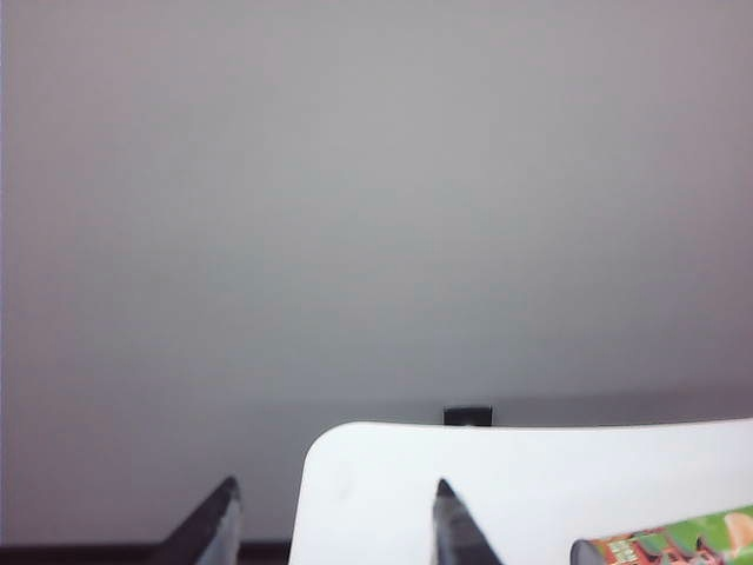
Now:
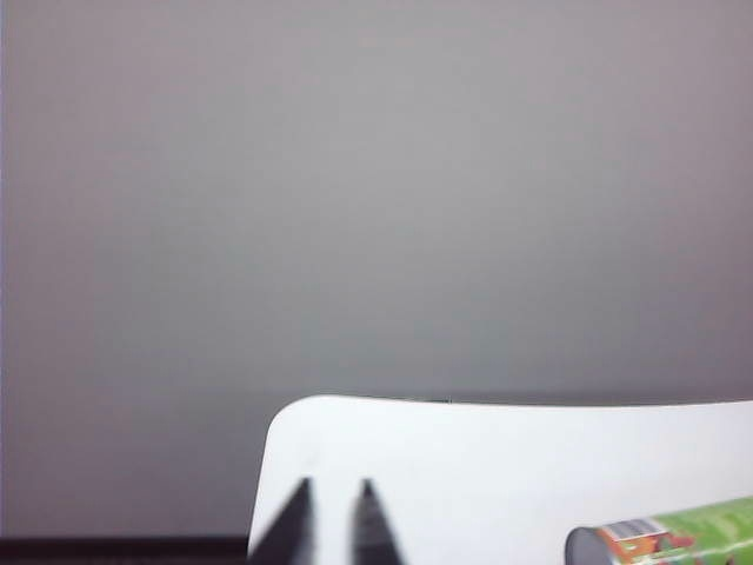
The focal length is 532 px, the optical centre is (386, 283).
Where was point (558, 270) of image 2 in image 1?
[589, 275]
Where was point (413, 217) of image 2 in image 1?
[439, 233]
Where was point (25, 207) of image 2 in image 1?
[79, 248]
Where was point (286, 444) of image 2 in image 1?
[321, 474]
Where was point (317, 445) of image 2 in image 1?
[349, 474]
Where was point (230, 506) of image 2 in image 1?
[284, 511]
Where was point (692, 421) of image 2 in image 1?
[720, 439]
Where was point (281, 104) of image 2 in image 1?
[305, 136]
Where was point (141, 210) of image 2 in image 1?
[183, 243]
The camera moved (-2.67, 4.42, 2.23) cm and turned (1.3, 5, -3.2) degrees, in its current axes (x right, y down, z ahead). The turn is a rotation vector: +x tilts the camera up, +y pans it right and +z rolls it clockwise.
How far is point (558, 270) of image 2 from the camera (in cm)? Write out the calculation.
Match in image 1: (589, 275)
Lens distortion: small
Corrected for the turn = (589, 275) rotated by (-1.3, -5, 3.2) degrees = (537, 297)
Parallax in y = 297 - 270 = 27 px
Pixels from centre = 297 - 283 = 14 px
Depth = (focal length · move down - pixels from centre · move ahead) / parallax = (532 · 4.42 - 14 · 2.23) / 27 = (2351.44 - 31.22) / 27 = 2320.22 / 27 = 85.9 cm
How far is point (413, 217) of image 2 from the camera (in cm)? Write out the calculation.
Match in image 1: (439, 233)
Lens distortion: small
Corrected for the turn = (439, 233) rotated by (-1.3, -5, 3.2) degrees = (395, 247)
Parallax in y = 247 - 217 = 30 px
Pixels from centre = 247 - 283 = -36 px
Depth = (focal length · move down - pixels from centre · move ahead) / parallax = (532 · 4.42 - (-36) · 2.23) / 30 = (2351.44 - (-80.28)) / 30 = 2431.72 / 30 = 81.1 cm
